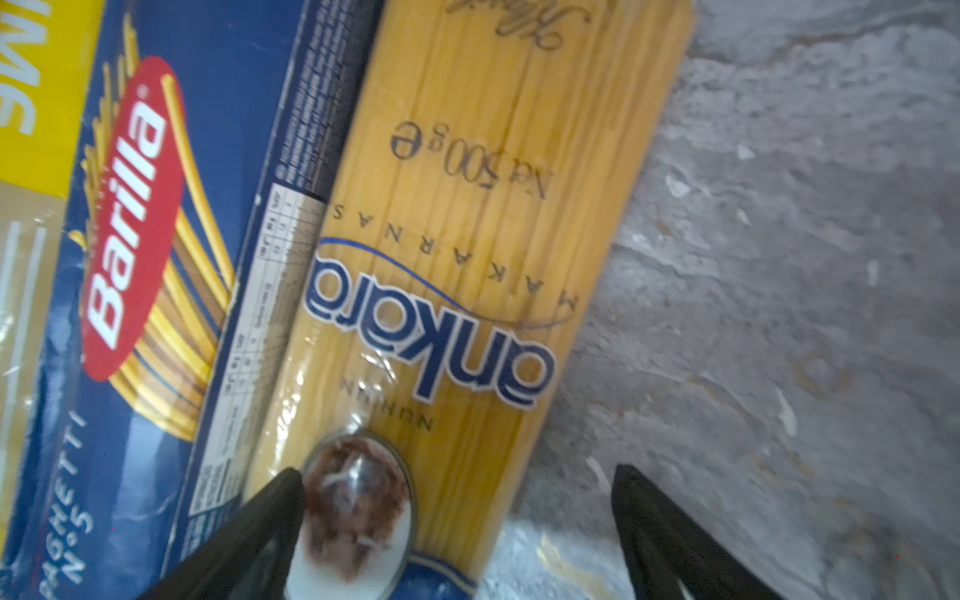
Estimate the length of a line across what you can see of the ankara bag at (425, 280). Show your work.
Actual span: about 7.8 cm
Opposite edges: (315, 247), (578, 327)
Apparent span = sqrt((578 - 315)^2 + (327 - 247)^2) = 275 px
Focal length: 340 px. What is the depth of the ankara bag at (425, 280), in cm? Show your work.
Distance from the camera = focal length * actual span / apparent span = 340 * 7.8 / 275 = 9.6 cm
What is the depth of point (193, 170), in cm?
8.7
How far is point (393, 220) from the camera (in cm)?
9.2
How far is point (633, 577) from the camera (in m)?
0.09
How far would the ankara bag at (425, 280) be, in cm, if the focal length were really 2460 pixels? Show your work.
Distance from the camera = focal length * actual span / apparent span = 2460 * 7.8 / 275 = 69.8 cm
